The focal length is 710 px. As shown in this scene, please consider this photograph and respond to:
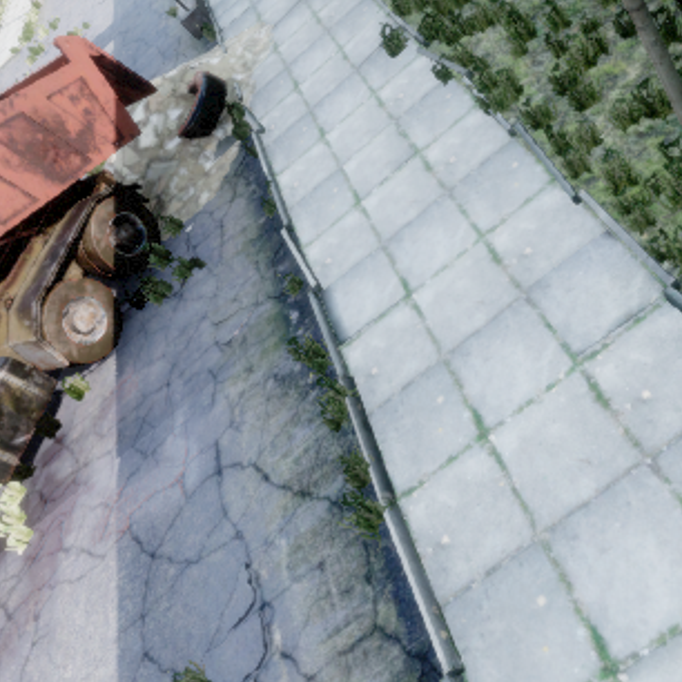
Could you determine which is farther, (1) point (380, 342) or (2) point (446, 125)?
(2) point (446, 125)

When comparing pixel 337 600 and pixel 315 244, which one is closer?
pixel 337 600

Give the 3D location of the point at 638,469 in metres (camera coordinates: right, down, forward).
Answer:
(2.21, 0.91, 5.36)

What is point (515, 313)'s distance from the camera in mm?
6728

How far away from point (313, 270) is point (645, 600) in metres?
5.42

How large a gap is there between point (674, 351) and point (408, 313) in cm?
283

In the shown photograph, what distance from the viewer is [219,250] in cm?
1079

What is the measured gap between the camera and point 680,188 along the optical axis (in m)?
6.00

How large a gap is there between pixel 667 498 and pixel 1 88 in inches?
1189

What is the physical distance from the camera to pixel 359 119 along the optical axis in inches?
401

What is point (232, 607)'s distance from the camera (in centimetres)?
722

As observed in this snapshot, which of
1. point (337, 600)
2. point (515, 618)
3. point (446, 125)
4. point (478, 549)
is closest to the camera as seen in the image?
point (515, 618)

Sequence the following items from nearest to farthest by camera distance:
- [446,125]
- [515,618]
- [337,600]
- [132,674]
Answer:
[515,618], [337,600], [132,674], [446,125]

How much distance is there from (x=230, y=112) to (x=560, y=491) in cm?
944

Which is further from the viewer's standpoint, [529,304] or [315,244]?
[315,244]

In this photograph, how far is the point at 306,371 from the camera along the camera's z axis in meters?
8.21

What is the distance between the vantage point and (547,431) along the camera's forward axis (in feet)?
19.6

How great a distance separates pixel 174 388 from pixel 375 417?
3509 millimetres

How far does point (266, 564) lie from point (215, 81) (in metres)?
8.84

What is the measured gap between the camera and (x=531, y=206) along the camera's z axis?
7.24 metres

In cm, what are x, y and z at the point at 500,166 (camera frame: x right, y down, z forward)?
(183, -202, 783)

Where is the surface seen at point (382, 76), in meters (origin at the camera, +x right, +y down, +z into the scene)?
(0.65, -4.08, 10.41)

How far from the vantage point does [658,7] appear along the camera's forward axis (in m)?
7.43
